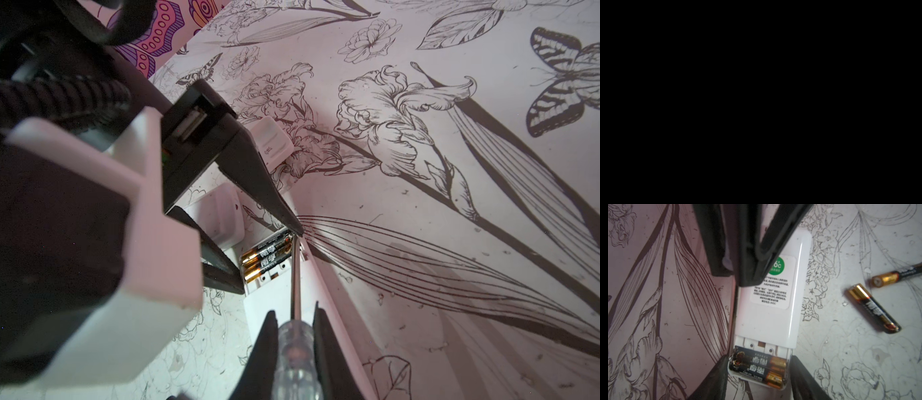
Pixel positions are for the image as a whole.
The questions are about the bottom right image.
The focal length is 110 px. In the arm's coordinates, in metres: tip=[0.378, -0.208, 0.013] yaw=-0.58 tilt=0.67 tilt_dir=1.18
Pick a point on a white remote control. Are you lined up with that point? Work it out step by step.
White remote control: pixel (769, 314)
Where the gripper would land if it went straight down: (757, 363)
Gap right in the picture ≈ 0.011 m
Gap up in the picture ≈ 0.037 m
Picture right, in the arm's axes = (cos(yaw), sin(yaw)) = (cos(-0.58), sin(-0.58)) = (0.836, -0.548)
Picture up, in the arm's axes = (-sin(yaw), cos(yaw)) = (0.548, 0.836)
Move = gap right * picture right + gap up * picture up = 0.011 * (0.836, -0.548) + 0.037 * (0.548, 0.836) = (0.029, 0.025) m
New position = tip + move = (0.378, -0.208) + (0.029, 0.025) = (0.407, -0.183) m
Length of the move = sqrt(0.029^2 + 0.025^2) = 0.038 m
Lined up (within 0.02 m)? 0.038 >= 0.02, so no
